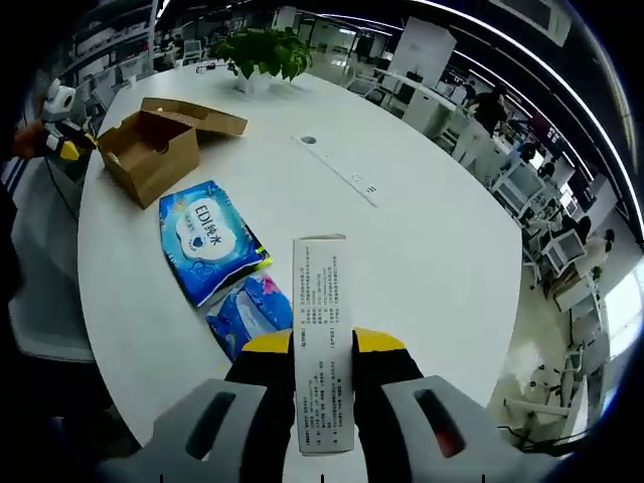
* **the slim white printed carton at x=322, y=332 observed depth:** 8.8 centimeters
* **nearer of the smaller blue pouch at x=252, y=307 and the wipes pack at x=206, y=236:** The smaller blue pouch
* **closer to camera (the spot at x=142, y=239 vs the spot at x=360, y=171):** The spot at x=142, y=239
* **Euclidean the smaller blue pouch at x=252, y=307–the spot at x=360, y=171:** 38.9 centimeters
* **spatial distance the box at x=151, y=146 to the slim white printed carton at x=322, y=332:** 59.4 centimeters
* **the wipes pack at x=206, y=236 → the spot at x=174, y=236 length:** 5.4 centimeters
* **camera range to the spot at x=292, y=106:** 63.0 centimeters
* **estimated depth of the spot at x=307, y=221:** 35.0 centimeters
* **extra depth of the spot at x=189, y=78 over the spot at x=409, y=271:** 40.6 centimeters
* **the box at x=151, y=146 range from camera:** 37.3 centimeters
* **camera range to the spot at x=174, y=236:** 24.4 centimeters
